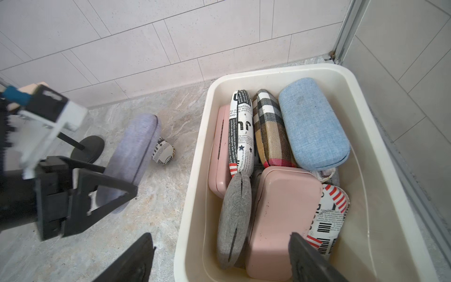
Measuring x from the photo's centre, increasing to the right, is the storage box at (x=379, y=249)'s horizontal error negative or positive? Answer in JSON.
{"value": "positive"}
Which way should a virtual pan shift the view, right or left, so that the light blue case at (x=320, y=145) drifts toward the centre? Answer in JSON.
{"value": "right"}
